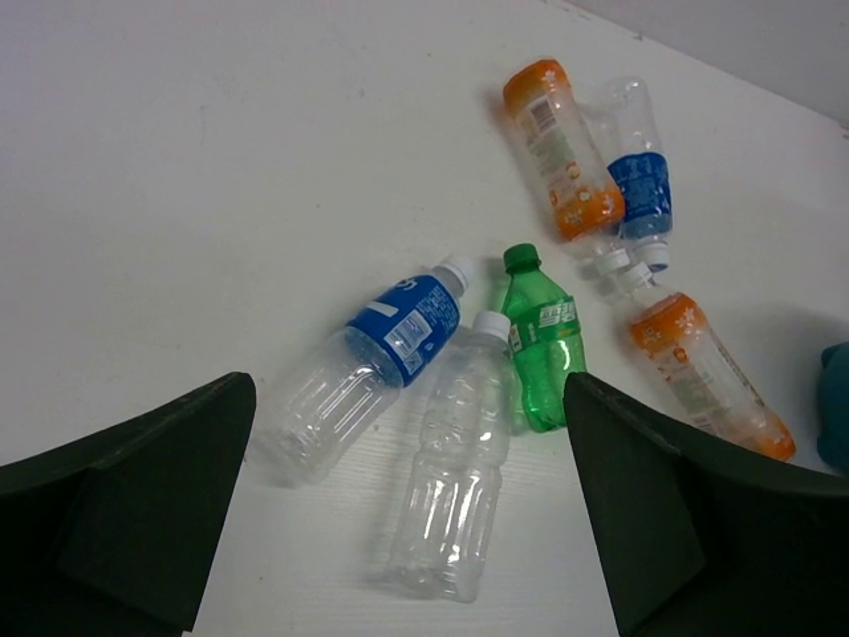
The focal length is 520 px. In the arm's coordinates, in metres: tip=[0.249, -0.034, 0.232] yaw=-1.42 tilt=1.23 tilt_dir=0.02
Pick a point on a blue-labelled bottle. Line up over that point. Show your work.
Blue-labelled bottle: pixel (311, 417)
Spot straight below the gripper: (304, 452)
Error right in the image ≈ 0.004 m
Error up in the image ≈ 0.025 m
Image right, in the arm's axes = (cos(yaw), sin(yaw)) = (cos(-1.42), sin(-1.42)) = (0.150, -0.989)
Image up, in the arm's axes = (-sin(yaw), cos(yaw)) = (0.989, 0.150)
Move = error right * image right + error up * image up = 0.004 * (0.150, -0.989) + 0.025 * (0.989, 0.150) = (0.025, 0.000) m
New position = tip + move = (0.249, -0.034) + (0.025, 0.000) = (0.274, -0.034) m
Distance to move = sqrt(0.025^2 + 0.000^2) = 0.025 m
Lined up to begin with (within 0.02 m)? 0.025 >= 0.02, so no
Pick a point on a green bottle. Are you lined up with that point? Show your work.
Green bottle: pixel (547, 344)
Spot straight below the gripper: (304, 452)
Error right in the image ≈ 0.177 m
Error up in the image ≈ 0.084 m
Image right, in the arm's axes = (cos(yaw), sin(yaw)) = (cos(-1.42), sin(-1.42)) = (0.150, -0.989)
Image up, in the arm's axes = (-sin(yaw), cos(yaw)) = (0.989, 0.150)
Move = error right * image right + error up * image up = 0.177 * (0.150, -0.989) + 0.084 * (0.989, 0.150) = (0.110, -0.162) m
New position = tip + move = (0.249, -0.034) + (0.110, -0.162) = (0.359, -0.196) m
Distance to move = sqrt(0.110^2 + (-0.162)^2) = 0.196 m
Lined up (within 0.02 m)? 0.196 >= 0.02, so no
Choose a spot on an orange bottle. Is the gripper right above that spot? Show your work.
Orange bottle: pixel (667, 325)
Spot straight below the gripper: (304, 452)
Error right in the image ≈ 0.305 m
Error up in the image ≈ 0.114 m
Image right, in the arm's axes = (cos(yaw), sin(yaw)) = (cos(-1.42), sin(-1.42)) = (0.150, -0.989)
Image up, in the arm's axes = (-sin(yaw), cos(yaw)) = (0.989, 0.150)
Move = error right * image right + error up * image up = 0.305 * (0.150, -0.989) + 0.114 * (0.989, 0.150) = (0.158, -0.285) m
New position = tip + move = (0.249, -0.034) + (0.158, -0.285) = (0.407, -0.319) m
Distance to move = sqrt(0.158^2 + (-0.285)^2) = 0.326 m
Lined up (within 0.02 m)? 0.326 >= 0.02, so no
